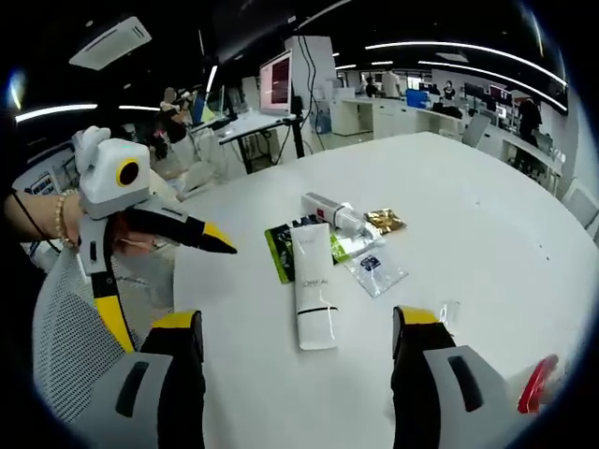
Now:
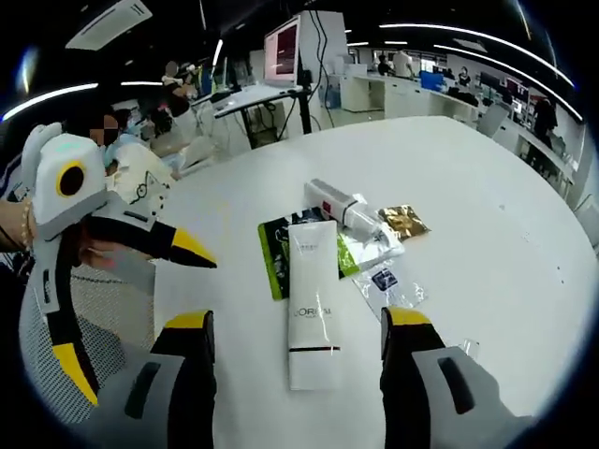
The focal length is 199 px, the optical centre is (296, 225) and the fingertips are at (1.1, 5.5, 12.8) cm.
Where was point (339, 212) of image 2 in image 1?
[330, 215]
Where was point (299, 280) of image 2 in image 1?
[301, 265]
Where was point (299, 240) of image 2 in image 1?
[300, 237]
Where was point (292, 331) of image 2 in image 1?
[298, 302]
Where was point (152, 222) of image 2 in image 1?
[185, 216]
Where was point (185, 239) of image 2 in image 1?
[213, 230]
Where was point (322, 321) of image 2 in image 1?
[322, 293]
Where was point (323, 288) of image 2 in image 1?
[321, 271]
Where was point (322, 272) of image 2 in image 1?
[319, 259]
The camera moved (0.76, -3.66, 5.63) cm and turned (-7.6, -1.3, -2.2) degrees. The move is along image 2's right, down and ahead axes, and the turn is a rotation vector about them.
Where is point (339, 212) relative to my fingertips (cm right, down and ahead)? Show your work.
Same point in image 1: (330, 215)
Lens distortion: small
Without the rotation = (330, 215) rotated by (7.6, 1.3, 2.2) degrees = (336, 190)
Parallax in y = 190 − 212 = -22 px
Pixels from centre = 190 − 225 = -35 px
Depth = (focal length × move down − pixels from centre × move ahead) ÷ parallax = (199 × (-3.66) − (-35) × 5.63) ÷ (-22) = (-728.34 − (-197.05)) ÷ (-22) = -531.29 ÷ (-22) = 24.1 cm
Right of the camera = (x − centre x) × depth ÷ focal length = (339 − 296) × 24.1 ÷ 199 = 5.2 cm
Down from the camera = (y − centre y) × depth ÷ focal length = (212 − 225) × 24.1 ÷ 199 = -1.6 cm
Offset = (right, down, depth) − fingertips = (5.2, -1.6, 24.1) − (1.1, 5.5, 12.8) = (4.1, -7.1, 11.3) cm
Would closing now pinch that exact spot? no
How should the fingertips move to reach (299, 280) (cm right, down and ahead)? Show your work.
Same point in image 1: (301, 265)
Lens distortion: small
Without the rotation = (301, 265) rotated by (7.6, 1.3, 2.2) degrees = (304, 238)
Parallax in y = 238 − 280 = -42 px
Pixels from centre = 238 − 225 = 13 px
Depth = (focal length × move down − pixels from centre × move ahead) ÷ parallax = (199 × (-3.66) − 13 × 5.63) ÷ (-42) = (-728.34 − 73.19) ÷ (-42) = -801.53 ÷ (-42) = 19.1 cm
Right of the camera = (x − centre x) × depth ÷ focal length = (299 − 296) × 19.1 ÷ 199 = 0.3 cm
Down from the camera = (y − centre y) × depth ÷ focal length = (280 − 225) × 19.1 ÷ 199 = 5.3 cm
Offset = (right, down, depth) − fingertips = (0.3, 5.3, 19.1) − (1.1, 5.5, 12.8) = (-0.8, -0.2, 6.3) cm
Would closing now pinch that exact spot? no
